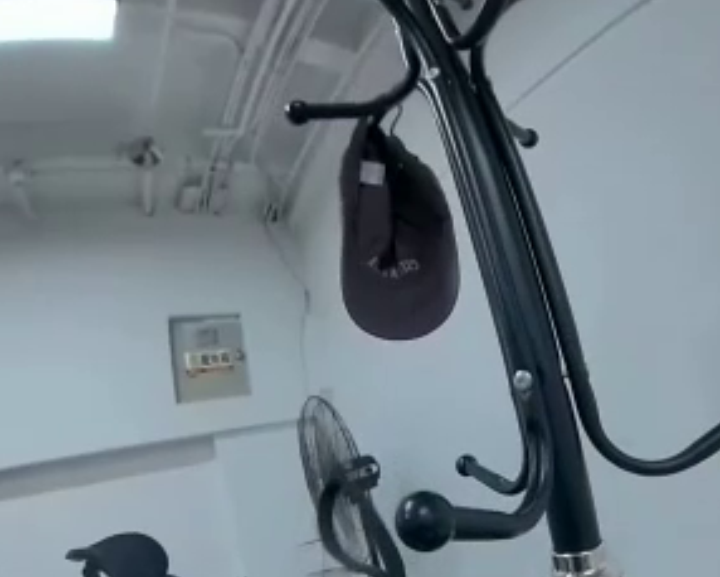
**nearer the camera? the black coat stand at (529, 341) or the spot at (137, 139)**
the black coat stand at (529, 341)

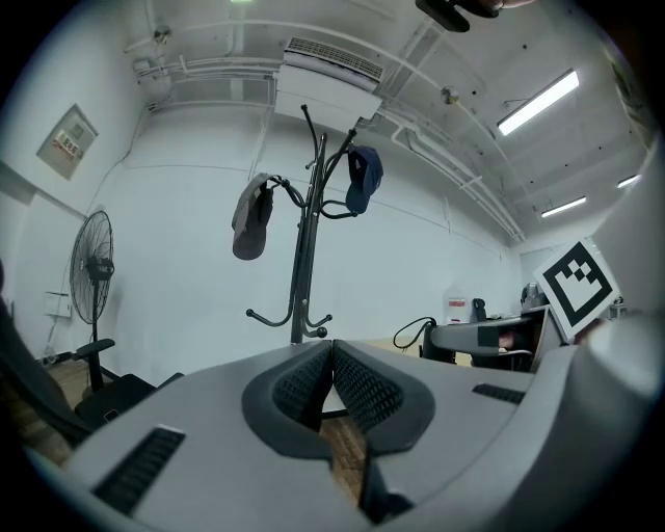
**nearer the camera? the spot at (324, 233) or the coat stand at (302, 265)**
the coat stand at (302, 265)

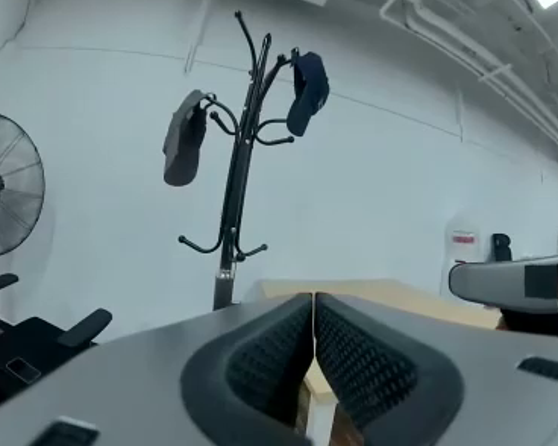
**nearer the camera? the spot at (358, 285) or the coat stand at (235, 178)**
the coat stand at (235, 178)

